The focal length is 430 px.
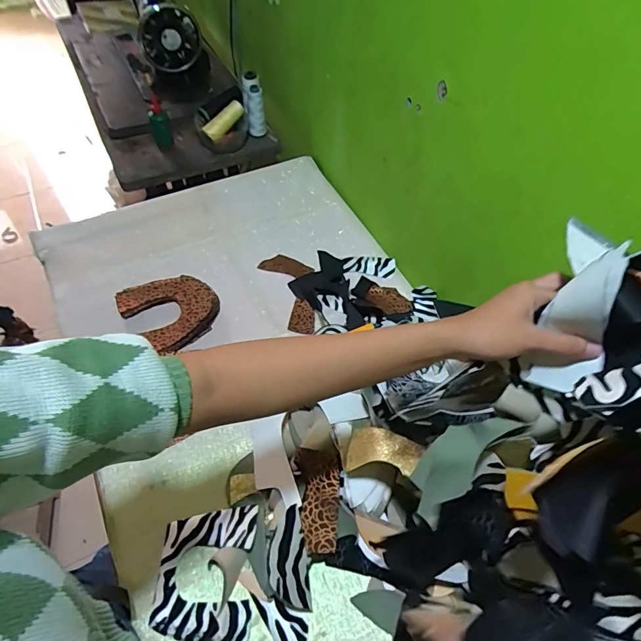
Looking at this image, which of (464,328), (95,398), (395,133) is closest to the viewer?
(95,398)

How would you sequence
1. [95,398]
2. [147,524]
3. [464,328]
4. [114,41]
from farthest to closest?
[114,41], [147,524], [464,328], [95,398]

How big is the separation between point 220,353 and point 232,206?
650 millimetres

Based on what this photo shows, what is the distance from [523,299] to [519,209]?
0.710 feet

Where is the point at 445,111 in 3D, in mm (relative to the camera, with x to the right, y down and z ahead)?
(171, -284, 583)

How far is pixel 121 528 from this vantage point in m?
0.560

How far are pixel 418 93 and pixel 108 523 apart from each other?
0.722 metres

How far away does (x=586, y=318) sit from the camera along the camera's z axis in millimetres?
335

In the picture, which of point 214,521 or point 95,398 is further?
point 214,521

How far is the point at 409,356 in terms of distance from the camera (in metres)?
0.371

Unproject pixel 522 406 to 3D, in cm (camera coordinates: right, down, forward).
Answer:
(19.2, 8.1, 40.6)

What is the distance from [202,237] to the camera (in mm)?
883

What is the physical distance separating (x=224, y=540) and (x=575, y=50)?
672 millimetres

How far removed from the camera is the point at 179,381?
1.052 feet

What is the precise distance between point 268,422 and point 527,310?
406 millimetres

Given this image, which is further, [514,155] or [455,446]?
[514,155]

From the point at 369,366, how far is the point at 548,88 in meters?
0.359

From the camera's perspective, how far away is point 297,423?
64.2 centimetres

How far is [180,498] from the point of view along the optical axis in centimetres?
58.9

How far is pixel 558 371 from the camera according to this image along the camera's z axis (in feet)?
1.234

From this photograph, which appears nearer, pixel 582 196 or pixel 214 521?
pixel 582 196

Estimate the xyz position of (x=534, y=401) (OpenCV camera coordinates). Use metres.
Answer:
(0.201, 0.076, 0.402)

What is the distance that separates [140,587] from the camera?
20.96 inches
